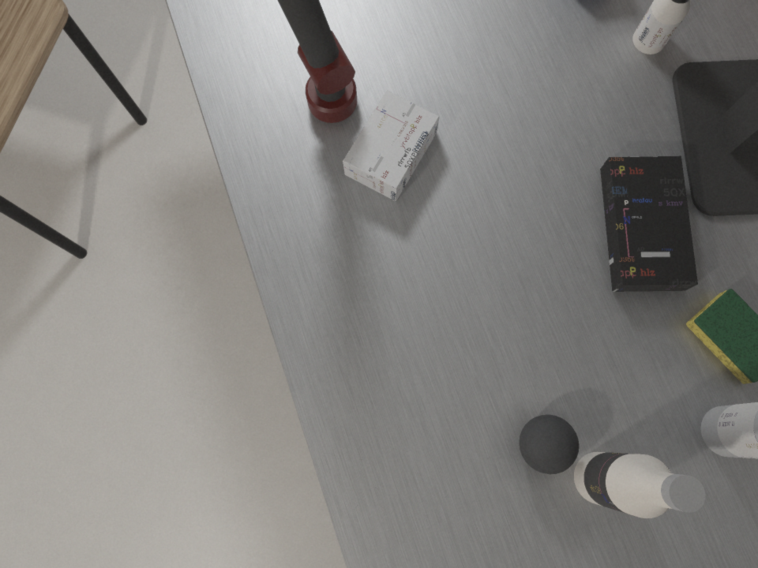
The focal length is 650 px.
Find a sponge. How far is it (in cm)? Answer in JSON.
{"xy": [729, 334], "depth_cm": 77.6}
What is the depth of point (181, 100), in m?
1.70
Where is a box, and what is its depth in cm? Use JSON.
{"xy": [647, 224], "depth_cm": 80.0}
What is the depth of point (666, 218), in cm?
80.2
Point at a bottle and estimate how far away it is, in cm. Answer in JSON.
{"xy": [636, 484], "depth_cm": 60.3}
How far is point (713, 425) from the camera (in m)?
0.75
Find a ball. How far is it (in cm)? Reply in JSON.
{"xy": [549, 444], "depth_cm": 71.2}
